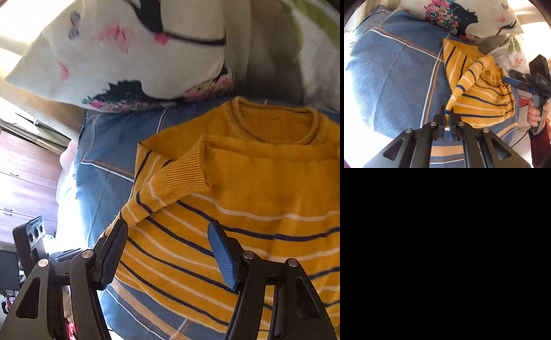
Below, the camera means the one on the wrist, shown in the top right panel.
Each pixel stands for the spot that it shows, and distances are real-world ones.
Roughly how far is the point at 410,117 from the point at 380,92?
0.223 feet

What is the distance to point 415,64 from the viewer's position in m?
0.15

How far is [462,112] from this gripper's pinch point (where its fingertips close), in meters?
0.05

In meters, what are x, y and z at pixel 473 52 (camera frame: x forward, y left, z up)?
(0.262, -0.096, 0.126)

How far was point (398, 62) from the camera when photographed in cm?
13.1

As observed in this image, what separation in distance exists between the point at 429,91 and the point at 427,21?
0.23 m

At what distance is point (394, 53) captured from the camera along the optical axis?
0.421 feet

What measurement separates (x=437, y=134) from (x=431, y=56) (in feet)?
0.54

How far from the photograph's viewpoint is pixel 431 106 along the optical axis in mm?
145

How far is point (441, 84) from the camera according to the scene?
171 mm

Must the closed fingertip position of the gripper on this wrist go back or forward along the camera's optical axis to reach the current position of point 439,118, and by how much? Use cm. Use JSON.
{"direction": "back", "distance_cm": 3.8}

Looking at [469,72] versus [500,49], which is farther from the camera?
[500,49]

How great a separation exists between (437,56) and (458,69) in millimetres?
62

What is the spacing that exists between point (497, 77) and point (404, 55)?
32.3cm

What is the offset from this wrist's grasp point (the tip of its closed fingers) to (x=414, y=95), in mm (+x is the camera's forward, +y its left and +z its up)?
(4, 58, 20)

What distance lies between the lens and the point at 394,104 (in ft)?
0.36

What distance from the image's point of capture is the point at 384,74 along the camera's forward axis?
111 millimetres

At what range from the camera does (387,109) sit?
10.0 cm

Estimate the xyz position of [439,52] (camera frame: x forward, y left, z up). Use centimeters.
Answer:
(19.3, 2.1, 9.1)

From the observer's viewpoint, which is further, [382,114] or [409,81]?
[409,81]

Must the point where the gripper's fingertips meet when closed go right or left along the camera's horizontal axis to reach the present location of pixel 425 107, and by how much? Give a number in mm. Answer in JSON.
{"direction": "left", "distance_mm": 40}

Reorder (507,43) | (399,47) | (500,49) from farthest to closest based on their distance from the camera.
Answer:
(500,49) > (507,43) > (399,47)

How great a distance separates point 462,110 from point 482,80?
120 mm

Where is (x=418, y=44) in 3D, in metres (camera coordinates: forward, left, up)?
(0.164, 0.069, 0.103)

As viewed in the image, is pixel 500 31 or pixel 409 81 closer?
pixel 409 81

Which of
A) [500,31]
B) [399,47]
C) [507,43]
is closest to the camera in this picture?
[399,47]

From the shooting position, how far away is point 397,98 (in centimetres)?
11.5
